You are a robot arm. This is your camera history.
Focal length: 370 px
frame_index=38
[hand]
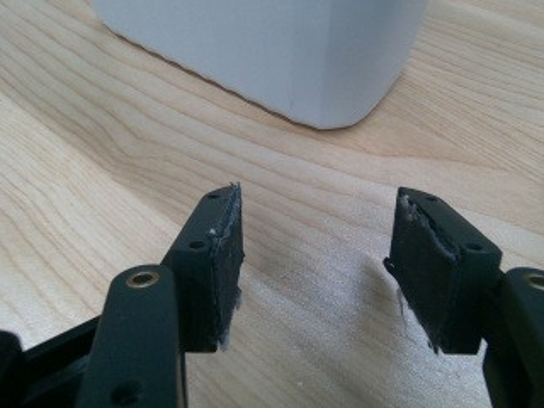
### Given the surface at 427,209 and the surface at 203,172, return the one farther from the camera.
the surface at 203,172

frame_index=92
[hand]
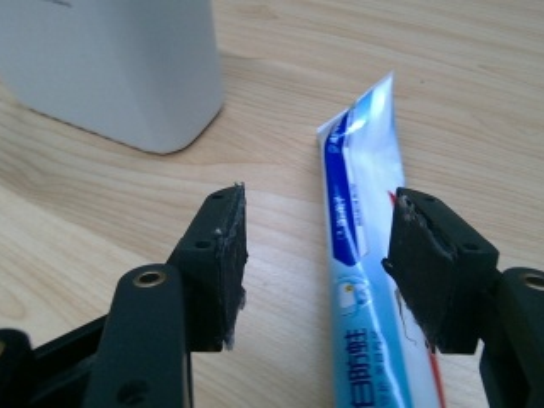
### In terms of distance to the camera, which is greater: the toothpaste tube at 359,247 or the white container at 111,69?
the white container

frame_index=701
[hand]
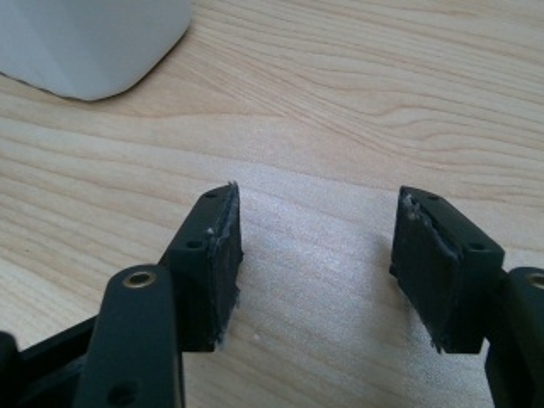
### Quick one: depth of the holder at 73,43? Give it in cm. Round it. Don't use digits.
twelve centimetres

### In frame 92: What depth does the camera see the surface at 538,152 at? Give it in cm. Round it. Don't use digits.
twenty-two centimetres

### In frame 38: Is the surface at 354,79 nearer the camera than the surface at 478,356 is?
no

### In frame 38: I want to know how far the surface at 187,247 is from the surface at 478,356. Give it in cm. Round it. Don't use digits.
nine centimetres

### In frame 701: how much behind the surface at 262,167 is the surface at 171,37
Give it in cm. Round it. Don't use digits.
two centimetres

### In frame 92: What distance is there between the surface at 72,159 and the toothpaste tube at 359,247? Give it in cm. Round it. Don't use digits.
eighteen centimetres

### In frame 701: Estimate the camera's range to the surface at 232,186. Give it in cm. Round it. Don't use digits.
nine centimetres

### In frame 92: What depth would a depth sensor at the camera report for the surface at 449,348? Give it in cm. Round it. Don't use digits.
seven centimetres

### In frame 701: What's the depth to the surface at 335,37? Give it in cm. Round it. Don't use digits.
sixteen centimetres

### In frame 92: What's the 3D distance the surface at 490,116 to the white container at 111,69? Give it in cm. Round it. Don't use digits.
twenty-three centimetres

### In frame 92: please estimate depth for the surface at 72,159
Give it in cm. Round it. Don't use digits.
twenty-three centimetres

